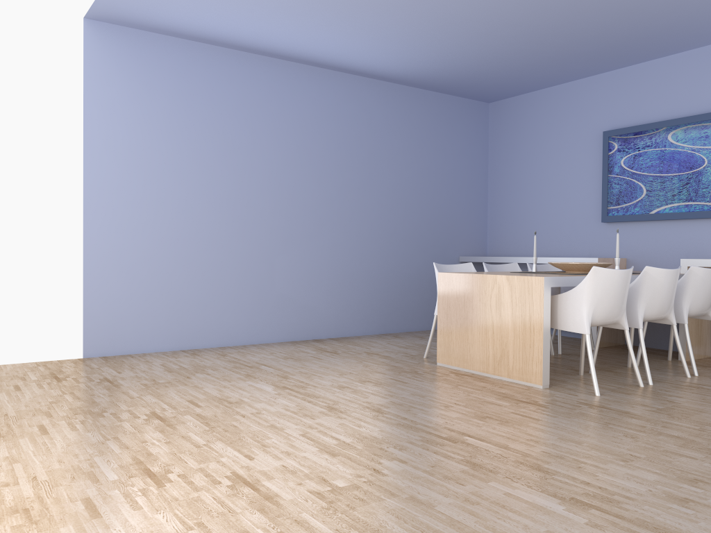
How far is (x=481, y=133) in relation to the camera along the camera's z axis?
24.2ft

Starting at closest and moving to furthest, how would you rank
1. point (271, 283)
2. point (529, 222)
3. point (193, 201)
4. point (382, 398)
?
1. point (382, 398)
2. point (193, 201)
3. point (271, 283)
4. point (529, 222)

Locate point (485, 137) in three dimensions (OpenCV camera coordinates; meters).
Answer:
(1.57, -1.55, 7.42)

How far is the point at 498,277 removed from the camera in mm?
4245

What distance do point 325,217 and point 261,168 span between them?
0.82 metres

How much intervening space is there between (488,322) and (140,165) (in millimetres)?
3098

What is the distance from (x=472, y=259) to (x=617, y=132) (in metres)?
2.03

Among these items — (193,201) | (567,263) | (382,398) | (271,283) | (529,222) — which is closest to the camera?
(382,398)

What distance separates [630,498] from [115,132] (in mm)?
4504

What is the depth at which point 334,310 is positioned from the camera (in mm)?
6250

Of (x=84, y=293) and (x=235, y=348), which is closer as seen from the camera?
(x=84, y=293)

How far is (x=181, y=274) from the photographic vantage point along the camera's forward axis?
17.6 feet

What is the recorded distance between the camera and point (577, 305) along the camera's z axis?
3910 millimetres

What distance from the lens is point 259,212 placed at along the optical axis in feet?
18.9

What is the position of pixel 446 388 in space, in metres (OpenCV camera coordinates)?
(0.58, 0.78, 3.93)

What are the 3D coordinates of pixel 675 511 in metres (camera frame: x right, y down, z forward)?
(1.07, 0.82, 2.06)

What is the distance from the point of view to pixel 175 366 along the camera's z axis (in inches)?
182

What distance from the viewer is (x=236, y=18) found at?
4839mm

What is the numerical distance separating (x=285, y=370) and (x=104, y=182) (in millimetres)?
2156

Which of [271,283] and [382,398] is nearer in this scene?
[382,398]

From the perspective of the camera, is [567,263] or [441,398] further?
[567,263]

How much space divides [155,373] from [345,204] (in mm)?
2746

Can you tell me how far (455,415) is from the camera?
129 inches
